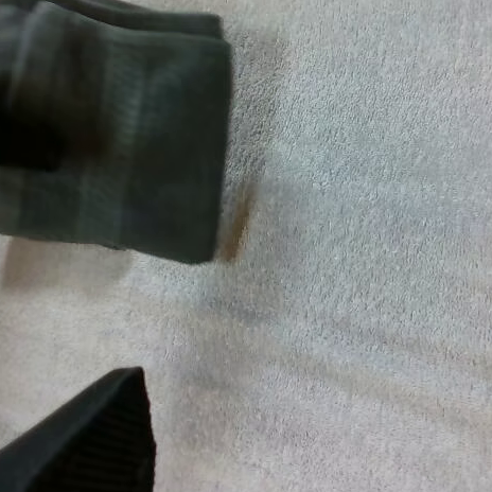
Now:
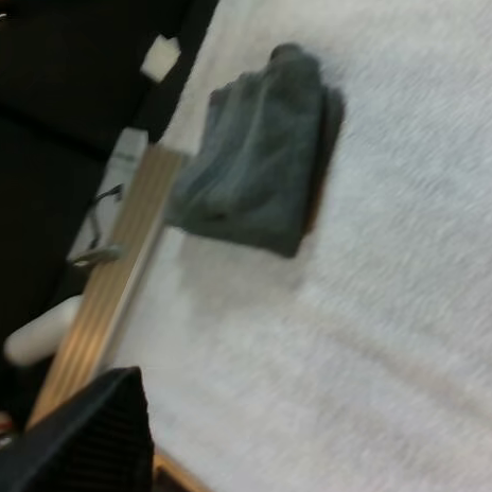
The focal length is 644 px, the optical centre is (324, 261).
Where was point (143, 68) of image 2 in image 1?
out of view
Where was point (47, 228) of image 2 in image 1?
out of view
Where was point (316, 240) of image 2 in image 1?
hidden
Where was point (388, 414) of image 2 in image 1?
[244, 390]
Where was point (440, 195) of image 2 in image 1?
[270, 166]
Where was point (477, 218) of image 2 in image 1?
[307, 184]
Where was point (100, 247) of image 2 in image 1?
out of view
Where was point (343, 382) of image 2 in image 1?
[195, 367]
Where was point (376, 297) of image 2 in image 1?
[220, 276]
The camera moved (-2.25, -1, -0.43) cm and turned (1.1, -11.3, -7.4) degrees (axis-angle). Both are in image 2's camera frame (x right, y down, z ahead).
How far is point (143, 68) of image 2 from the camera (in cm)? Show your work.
Same point in image 1: out of view, so can't triangulate
Depth ≈ 125.4 cm
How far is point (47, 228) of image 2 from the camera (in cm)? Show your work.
Same point in image 1: out of view, so can't triangulate
Depth ≈ 132.0 cm
